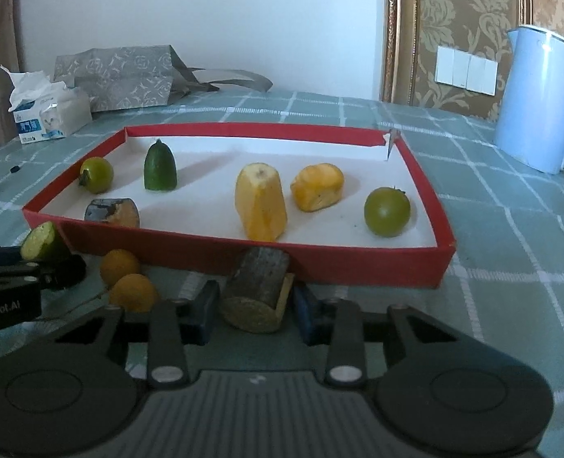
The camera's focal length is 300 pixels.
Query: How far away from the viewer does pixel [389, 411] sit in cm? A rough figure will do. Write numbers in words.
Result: five centimetres
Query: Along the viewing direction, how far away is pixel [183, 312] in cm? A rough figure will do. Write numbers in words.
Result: nine centimetres
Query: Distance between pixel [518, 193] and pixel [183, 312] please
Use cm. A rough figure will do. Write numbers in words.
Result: thirty-nine centimetres
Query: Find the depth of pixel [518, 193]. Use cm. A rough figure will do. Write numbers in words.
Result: twenty-nine centimetres
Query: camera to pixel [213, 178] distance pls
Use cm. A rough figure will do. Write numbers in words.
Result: twenty-eight centimetres
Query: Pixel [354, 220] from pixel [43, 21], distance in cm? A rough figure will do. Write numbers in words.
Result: one hundred twenty-two centimetres
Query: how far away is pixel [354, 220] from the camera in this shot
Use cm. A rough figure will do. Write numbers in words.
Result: twenty-four centimetres
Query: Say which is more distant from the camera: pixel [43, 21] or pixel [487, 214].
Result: pixel [43, 21]
